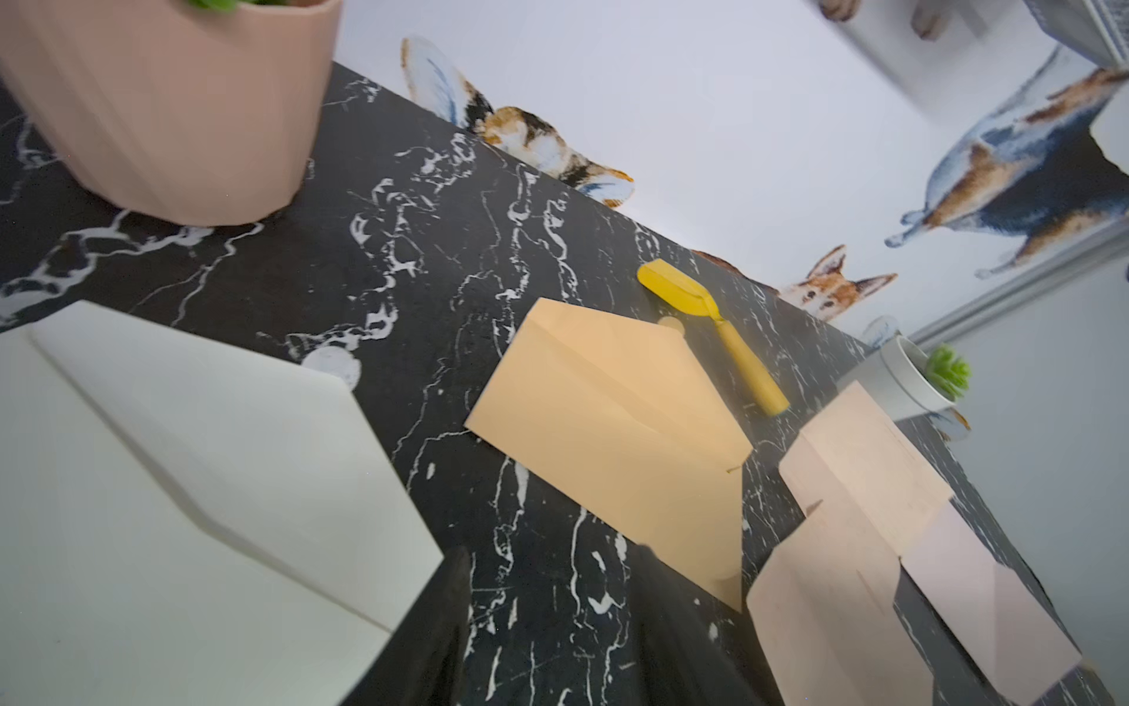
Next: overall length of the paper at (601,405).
The length of the paper at (601,405) is about 21.9 cm.
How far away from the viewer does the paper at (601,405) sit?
The z-distance from the camera to the paper at (601,405) is 30.2 cm.
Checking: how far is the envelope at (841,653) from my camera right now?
From where the picture was taken, the envelope at (841,653) is about 28.6 cm away.
